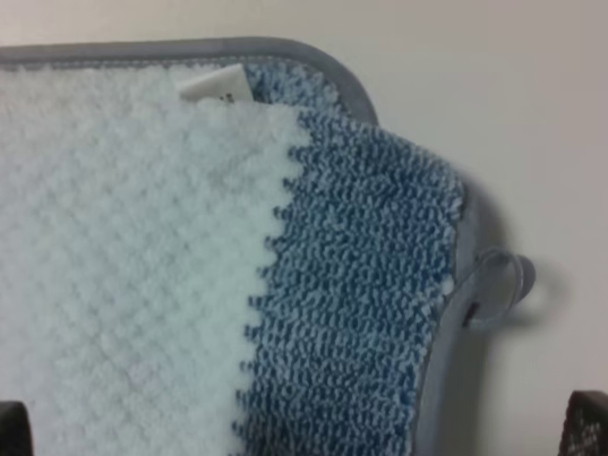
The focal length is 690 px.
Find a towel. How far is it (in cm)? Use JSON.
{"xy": [135, 294], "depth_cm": 19.0}
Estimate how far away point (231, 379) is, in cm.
18.5
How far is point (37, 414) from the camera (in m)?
0.195
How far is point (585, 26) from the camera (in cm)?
20.5
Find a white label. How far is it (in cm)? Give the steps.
Position in the image: (213, 84)
Endpoints: (180, 82), (247, 82)
Apparent size = 247 - 180 = 67 px
Real size: about 1.9 cm
Distance from the camera = focal length * real size / apparent size = 690 * 1.9 / 67 = 19.6 cm
